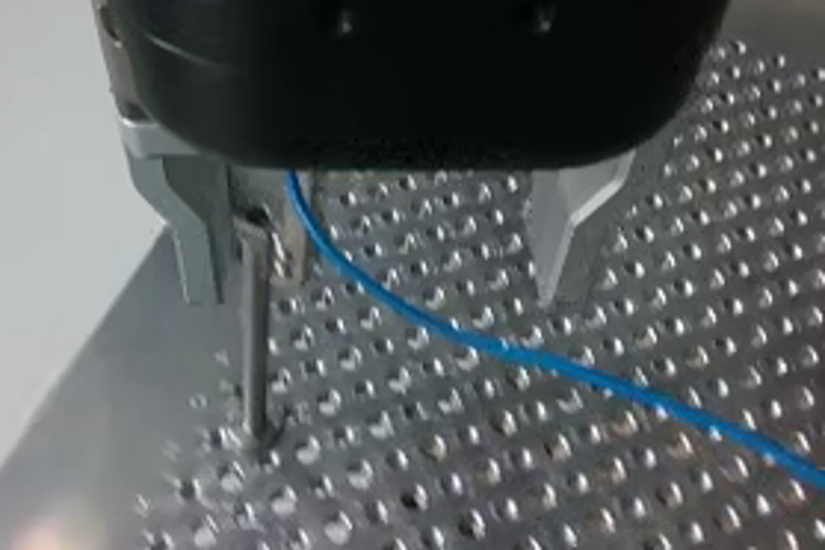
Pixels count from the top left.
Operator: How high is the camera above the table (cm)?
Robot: 30.1 centimeters
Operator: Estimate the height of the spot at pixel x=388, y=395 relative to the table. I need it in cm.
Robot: 0.0 centimeters
